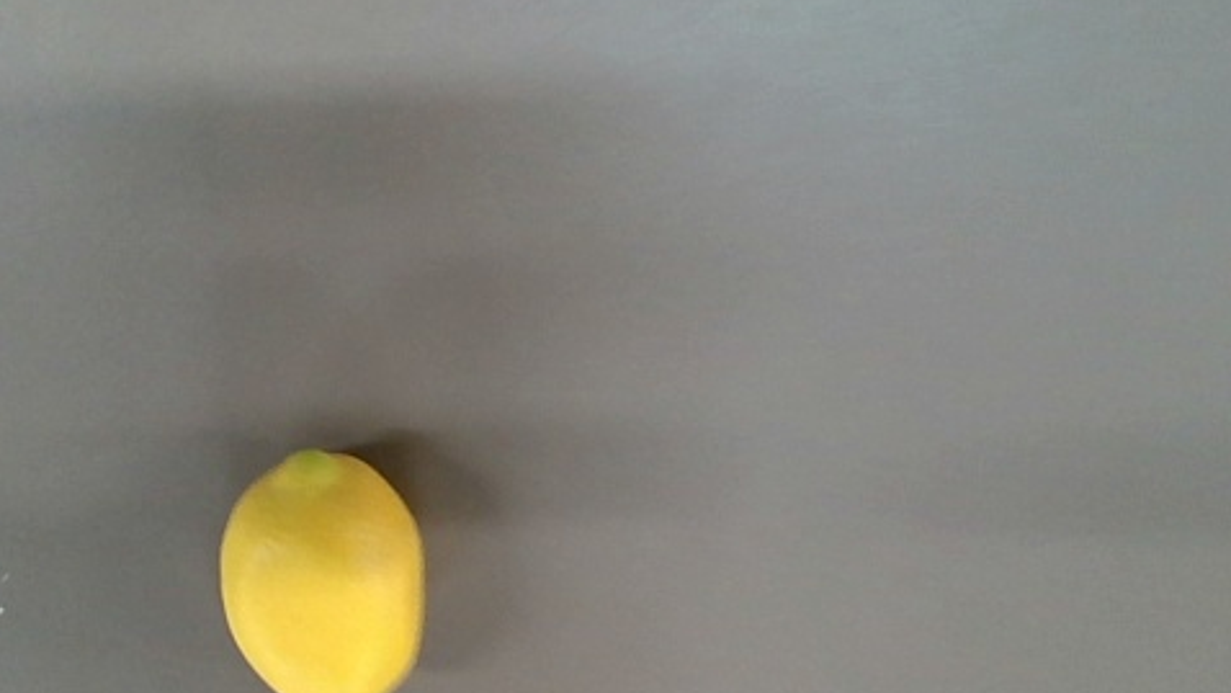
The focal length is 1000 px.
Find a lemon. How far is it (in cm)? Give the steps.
Position in the image: (323, 547)
Edges: (220, 584), (423, 584)
Size in pixels = 423 - 220 = 203 px
True size ≈ 6.4 cm
Depth = focal length · true size / size in pixels = 1000 · 6.4 / 203 = 31.5 cm
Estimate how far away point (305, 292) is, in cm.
32.1
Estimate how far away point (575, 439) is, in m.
0.331
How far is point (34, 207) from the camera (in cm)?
31.8
